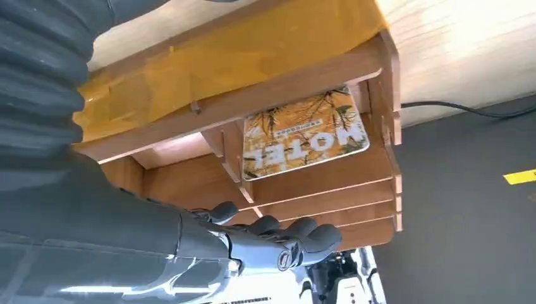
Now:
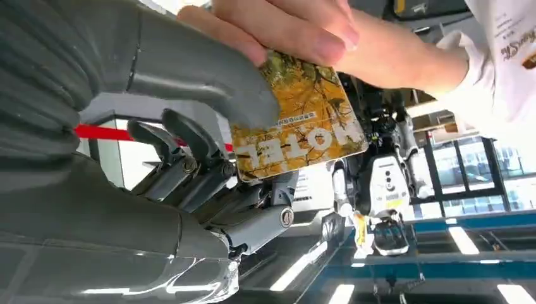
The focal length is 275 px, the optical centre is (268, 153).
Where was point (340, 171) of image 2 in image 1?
[308, 291]
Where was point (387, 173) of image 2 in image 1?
[351, 294]
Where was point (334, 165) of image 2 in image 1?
[302, 285]
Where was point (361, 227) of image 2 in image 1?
out of view
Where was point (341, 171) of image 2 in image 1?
[308, 291]
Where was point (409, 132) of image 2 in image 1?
[368, 253]
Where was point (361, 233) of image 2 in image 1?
out of view
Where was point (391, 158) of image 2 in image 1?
[354, 279]
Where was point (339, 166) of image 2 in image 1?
[307, 286]
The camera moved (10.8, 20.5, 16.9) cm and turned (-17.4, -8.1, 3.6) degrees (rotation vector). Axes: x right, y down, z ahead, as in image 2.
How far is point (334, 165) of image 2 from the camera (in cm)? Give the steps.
Same point in image 1: (302, 285)
Lens distortion: small
Without the rotation = (302, 285) rotated by (17.4, 8.1, -3.6) degrees = (343, 192)
Shift in y = 192 − 165 = 27 px
Pixels from centre = 192 − 153 = 39 px
Depth = (focal length × move down − pixels from centre × move ahead) ÷ shift = (275 × 20.5 − 39 × 16.9) ÷ 27 = (5637.5 − 659.1) ÷ 27 = 4978.4 ÷ 27 = 184.4 cm
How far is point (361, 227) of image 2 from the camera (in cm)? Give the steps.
Same point in image 1: out of view, so can't triangulate
Estimated depth ≈ 186.5 cm
